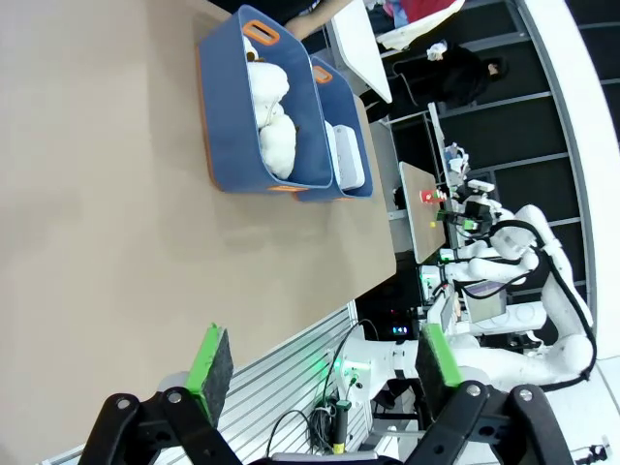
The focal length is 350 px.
Depth of the clock at x=346, y=160 from the viewer (cm)? No need to be exact. Write numbers in words.
Seventy-one centimetres.
Between the spot at pixel x=425, y=123 and the spot at pixel x=504, y=246, which is at greater depth?
The spot at pixel x=425, y=123.
how far away is the spot at pixel x=587, y=86 from the camera in this shot
(Unit: cm) No need to be exact. Write numbers in words.
Three hundred twenty-six centimetres.
Distance of the spot at pixel x=259, y=385 from the lens (cm)? No need to be exact. Write numbers in words.
Sixty-nine centimetres.
What depth does the camera see the spot at pixel x=328, y=352 at (cm)? No need to be exact. Write numbers in words.
Ninety-six centimetres.
Which is more close to camera, the spot at pixel x=612, y=196 or the spot at pixel x=131, y=227?
The spot at pixel x=131, y=227.
